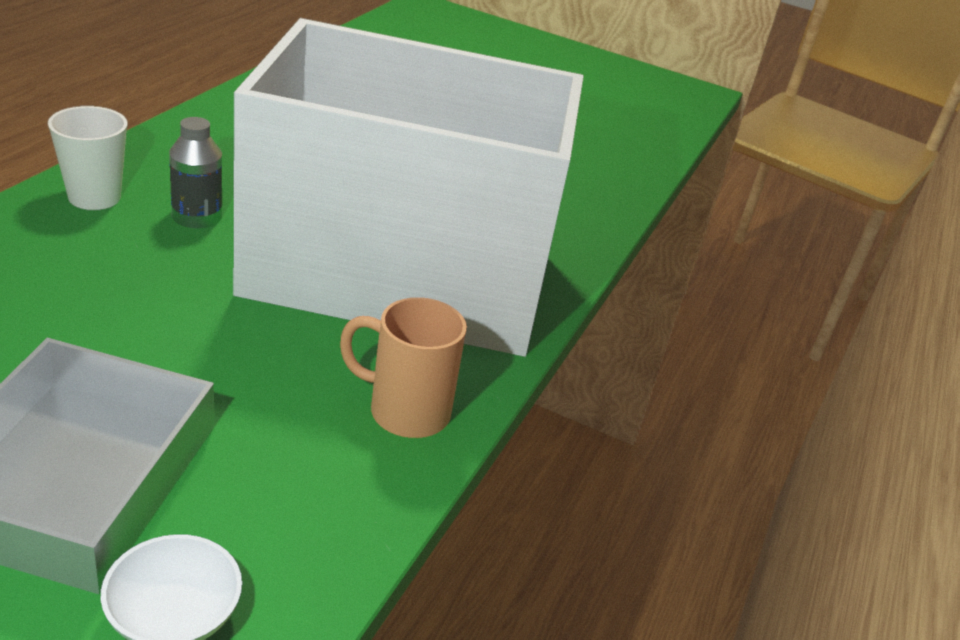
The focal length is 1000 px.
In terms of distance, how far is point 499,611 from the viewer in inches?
68.14

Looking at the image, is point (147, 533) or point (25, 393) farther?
point (25, 393)

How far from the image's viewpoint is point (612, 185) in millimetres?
1321

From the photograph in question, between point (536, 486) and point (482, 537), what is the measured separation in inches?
7.19

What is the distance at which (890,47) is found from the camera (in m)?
2.450

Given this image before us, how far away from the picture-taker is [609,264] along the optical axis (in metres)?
1.160

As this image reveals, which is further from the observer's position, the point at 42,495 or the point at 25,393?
the point at 25,393

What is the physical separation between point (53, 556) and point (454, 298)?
1.409 feet

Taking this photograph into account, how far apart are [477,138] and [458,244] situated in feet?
0.352

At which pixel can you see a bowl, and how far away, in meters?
[171, 589], 0.711 meters

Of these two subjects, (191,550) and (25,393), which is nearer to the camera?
(191,550)

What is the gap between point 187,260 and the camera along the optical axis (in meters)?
1.041

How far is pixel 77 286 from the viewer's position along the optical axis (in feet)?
3.212

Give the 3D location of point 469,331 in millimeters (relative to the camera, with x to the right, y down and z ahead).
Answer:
(-10, 11, 989)

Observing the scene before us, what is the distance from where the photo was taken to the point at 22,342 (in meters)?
0.902

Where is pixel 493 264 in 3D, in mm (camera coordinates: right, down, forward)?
(13, -52, 940)

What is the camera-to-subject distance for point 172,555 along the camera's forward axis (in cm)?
72.1

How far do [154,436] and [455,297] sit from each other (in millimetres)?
307

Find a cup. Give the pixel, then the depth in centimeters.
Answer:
[92, 157], 104.6 centimeters
